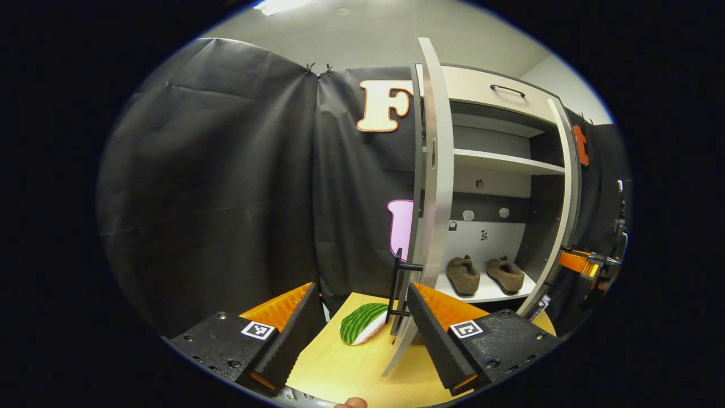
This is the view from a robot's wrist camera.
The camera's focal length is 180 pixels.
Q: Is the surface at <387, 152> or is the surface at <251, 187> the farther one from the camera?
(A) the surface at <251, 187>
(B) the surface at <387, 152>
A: (B)
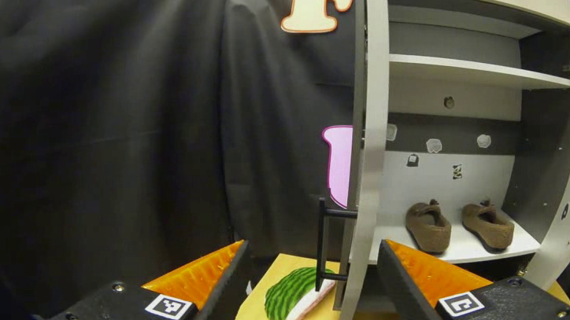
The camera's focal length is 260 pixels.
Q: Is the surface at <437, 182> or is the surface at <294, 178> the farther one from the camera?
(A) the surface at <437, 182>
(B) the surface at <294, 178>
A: (B)
